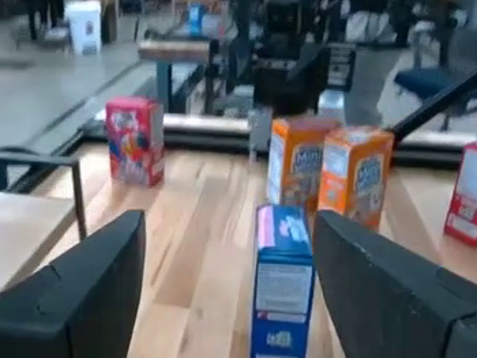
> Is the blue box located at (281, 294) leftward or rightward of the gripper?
right
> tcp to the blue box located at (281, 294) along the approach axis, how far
about 0.166 metres
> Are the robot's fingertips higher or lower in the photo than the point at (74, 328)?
higher
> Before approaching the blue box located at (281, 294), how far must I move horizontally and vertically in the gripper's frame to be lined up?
0.051 metres to the right, then 0.147 metres down
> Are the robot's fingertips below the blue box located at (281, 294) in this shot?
no
